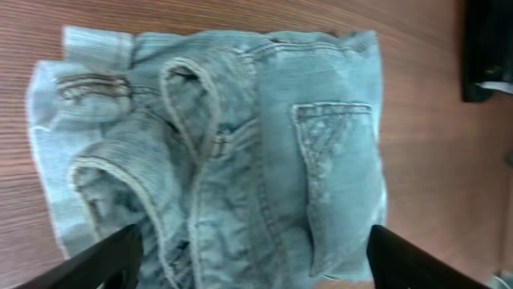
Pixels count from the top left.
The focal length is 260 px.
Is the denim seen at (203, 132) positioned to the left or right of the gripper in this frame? left
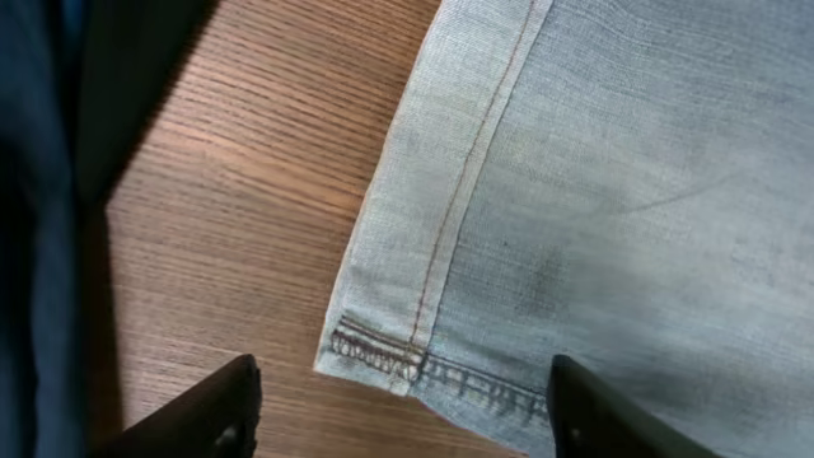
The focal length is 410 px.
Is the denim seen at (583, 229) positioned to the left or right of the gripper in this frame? right
